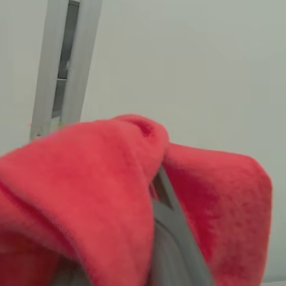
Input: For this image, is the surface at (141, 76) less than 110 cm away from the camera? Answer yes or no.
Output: Yes.
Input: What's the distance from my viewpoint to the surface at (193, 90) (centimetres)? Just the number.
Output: 67.5
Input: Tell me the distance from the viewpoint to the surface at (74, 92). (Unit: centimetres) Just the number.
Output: 59.7
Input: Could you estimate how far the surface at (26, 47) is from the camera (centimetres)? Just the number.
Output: 54.0
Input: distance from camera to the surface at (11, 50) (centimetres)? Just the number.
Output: 53.3
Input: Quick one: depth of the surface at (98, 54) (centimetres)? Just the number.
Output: 58.4
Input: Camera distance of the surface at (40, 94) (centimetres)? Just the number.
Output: 57.9
